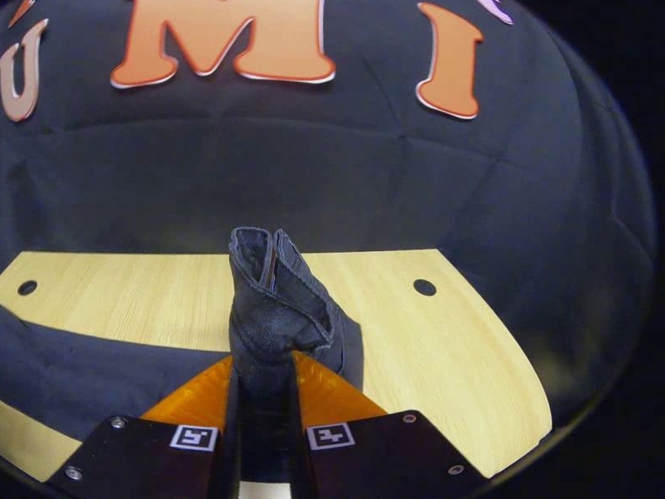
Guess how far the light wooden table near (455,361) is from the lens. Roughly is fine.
Roughly 33 centimetres.
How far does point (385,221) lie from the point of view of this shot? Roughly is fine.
Roughly 55 centimetres.
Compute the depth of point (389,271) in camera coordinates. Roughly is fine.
Roughly 51 centimetres.
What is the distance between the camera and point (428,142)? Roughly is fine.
Roughly 44 centimetres.
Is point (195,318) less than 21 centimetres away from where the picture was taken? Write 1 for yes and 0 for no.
0
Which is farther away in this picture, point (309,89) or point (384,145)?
Point (384,145).
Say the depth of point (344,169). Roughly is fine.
Roughly 44 centimetres.
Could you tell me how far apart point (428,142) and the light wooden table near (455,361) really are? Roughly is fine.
Roughly 41 centimetres.
